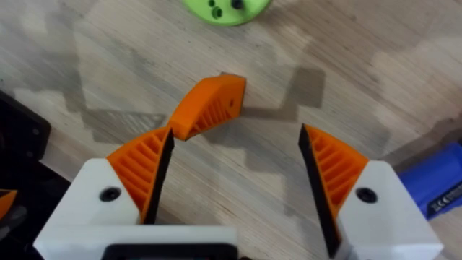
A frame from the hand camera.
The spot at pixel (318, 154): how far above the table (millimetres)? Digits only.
145
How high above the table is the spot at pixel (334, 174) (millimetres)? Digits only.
156
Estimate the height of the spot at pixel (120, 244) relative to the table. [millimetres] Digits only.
211
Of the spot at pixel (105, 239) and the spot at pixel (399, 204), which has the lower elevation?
spot at pixel (399, 204)
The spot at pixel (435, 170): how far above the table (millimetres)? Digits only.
36
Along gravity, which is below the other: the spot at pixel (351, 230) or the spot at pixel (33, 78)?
spot at pixel (33, 78)
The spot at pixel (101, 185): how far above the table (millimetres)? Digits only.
190
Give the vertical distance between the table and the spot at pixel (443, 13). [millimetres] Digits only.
0
